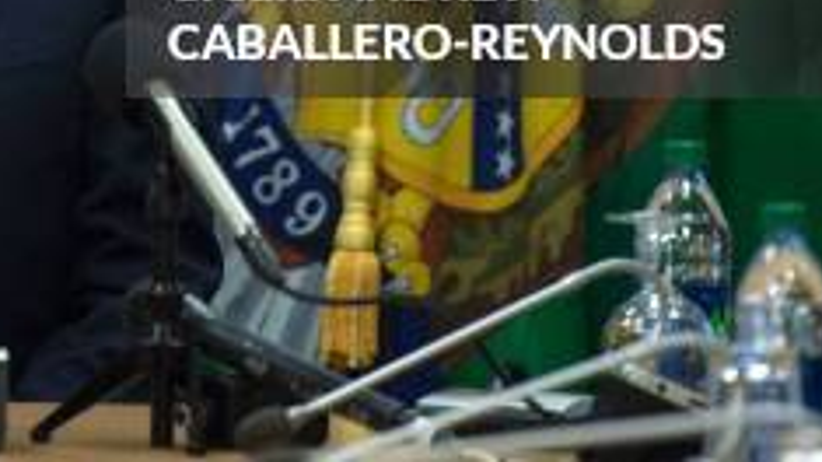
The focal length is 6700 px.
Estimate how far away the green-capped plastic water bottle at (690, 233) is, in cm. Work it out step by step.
Edges: (667, 141), (725, 327)
Physical span: about 22.1 cm
Span in the image = sqrt((725 - 667)^2 + (327 - 141)^2) = 195 px
Depth = focal length * physical span / span in the image = 6700 * 22.1 / 195 = 759.3 cm
